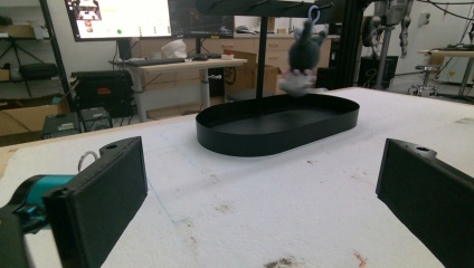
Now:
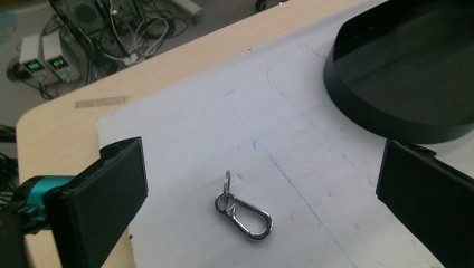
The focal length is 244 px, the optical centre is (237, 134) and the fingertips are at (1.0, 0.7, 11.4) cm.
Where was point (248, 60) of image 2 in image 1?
[153, 127]
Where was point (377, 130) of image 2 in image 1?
[220, 150]
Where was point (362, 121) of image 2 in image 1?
[209, 144]
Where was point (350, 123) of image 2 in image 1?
[204, 149]
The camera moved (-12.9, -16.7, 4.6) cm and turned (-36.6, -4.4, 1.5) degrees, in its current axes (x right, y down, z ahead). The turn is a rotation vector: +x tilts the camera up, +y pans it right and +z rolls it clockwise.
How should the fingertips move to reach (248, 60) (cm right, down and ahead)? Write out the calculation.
Same point in image 1: (153, 127)
Lens distortion: small
With the camera's turn undone = (153, 127) rotated by (36.6, 4.4, -1.5) degrees = (152, -52)
Disparity in y = -52 − 60 = -112 px
Pixels from centre = -52 − 134 = -186 px
Depth = (focal length × move down − pixels from centre × move ahead) ÷ disparity = (244 × (-16.7) − (-186) × 4.6) ÷ (-112) = (-4074.8 − (-855.6)) ÷ (-112) = -3219.2 ÷ (-112) = 28.7 cm
Right of the camera = (x − centre x) × depth ÷ focal length = (248 − 237) × 28.7 ÷ 244 = 1.3 cm
Down from the camera = (y − centre y) × depth ÷ focal length = (60 − 134) × 28.7 ÷ 244 = -8.7 cm
From the fingertips = (right, down, depth) − fingertips = (1.3, -8.7, 28.7) − (1.0, 0.7, 11.4) = (0.3, -9.4, 17.3) cm
Between the fingers? no
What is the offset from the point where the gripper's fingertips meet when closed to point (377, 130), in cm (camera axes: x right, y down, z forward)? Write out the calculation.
Same point in image 1: (220, 150)
Lens distortion: small
With the camera's turn undone = (220, 150) rotated by (36.6, 4.4, -1.5) degrees = (236, -23)
Disparity in y = -23 − 130 = -153 px
Pixels from centre = -23 − 134 = -157 px
Depth = (focal length × move down − pixels from centre × move ahead) ÷ disparity = (244 × (-16.7) − (-157) × 4.6) ÷ (-153) = (-4074.8 − (-722.2)) ÷ (-153) = -3352.6 ÷ (-153) = 21.9 cm
Right of the camera = (x − centre x) × depth ÷ focal length = (377 − 237) × 21.9 ÷ 244 = 12.6 cm
Down from the camera = (y − centre y) × depth ÷ focal length = (130 − 134) × 21.9 ÷ 244 = -0.4 cm
From the fingertips = (right, down, depth) − fingertips = (12.6, -0.4, 21.9) − (1.0, 0.7, 11.4) = (11.6, -1.1, 10.5) cm
Between the fingers? no
